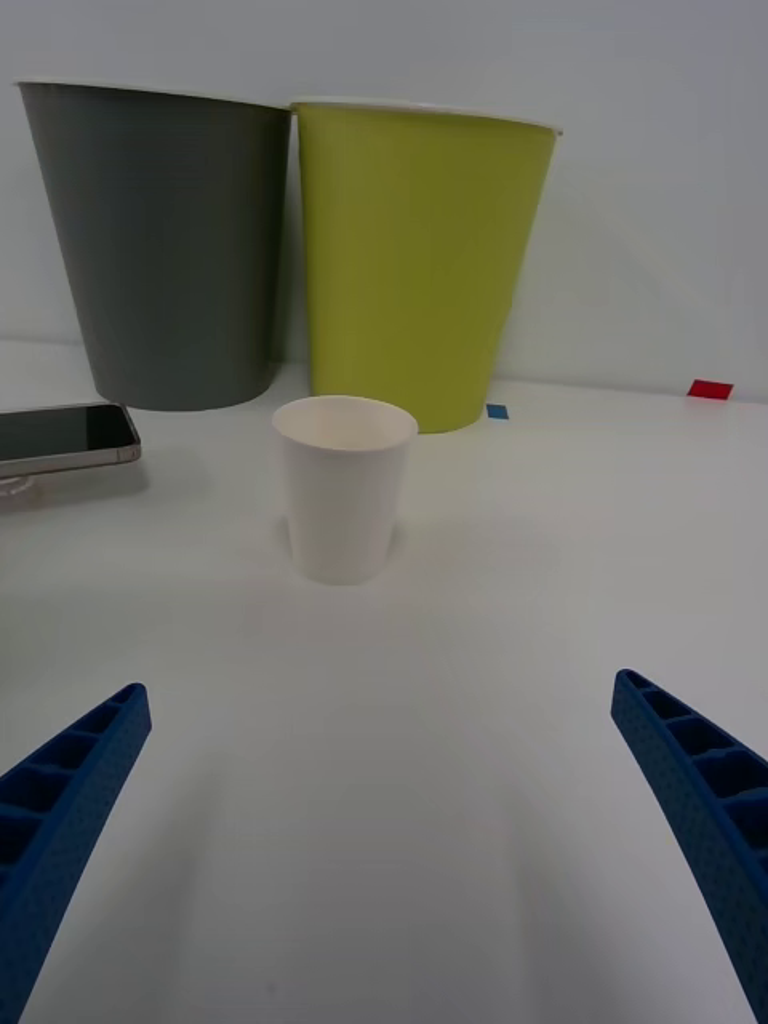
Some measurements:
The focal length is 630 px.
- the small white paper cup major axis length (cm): 10.1
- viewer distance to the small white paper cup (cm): 29.1
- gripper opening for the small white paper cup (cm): 5.7
